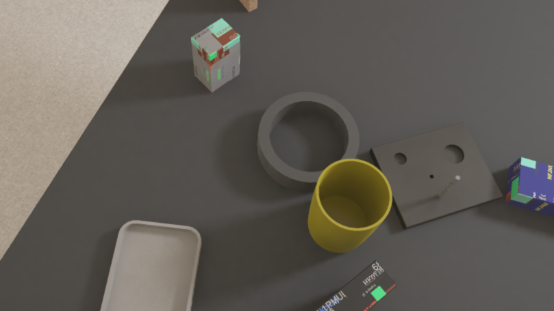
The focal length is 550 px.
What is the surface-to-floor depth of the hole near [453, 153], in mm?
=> Roughly 5 mm
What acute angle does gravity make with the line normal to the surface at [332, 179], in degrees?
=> Roughly 88 degrees
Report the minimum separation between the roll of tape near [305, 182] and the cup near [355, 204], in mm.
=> Roughly 6 mm
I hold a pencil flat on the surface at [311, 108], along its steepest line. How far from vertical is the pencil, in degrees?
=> Roughly 0 degrees
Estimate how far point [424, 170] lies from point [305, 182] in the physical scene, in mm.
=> Roughly 121 mm
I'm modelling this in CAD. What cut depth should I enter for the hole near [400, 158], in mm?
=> Roughly 5 mm
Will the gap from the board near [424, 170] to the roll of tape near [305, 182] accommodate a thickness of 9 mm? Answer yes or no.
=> Yes
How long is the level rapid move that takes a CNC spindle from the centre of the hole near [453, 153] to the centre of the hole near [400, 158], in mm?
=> Roughly 56 mm
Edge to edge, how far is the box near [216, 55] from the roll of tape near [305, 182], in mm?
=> Roughly 58 mm
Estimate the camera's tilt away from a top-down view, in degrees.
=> Roughly 26 degrees
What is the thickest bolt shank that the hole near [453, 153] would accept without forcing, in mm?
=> Roughly 21 mm
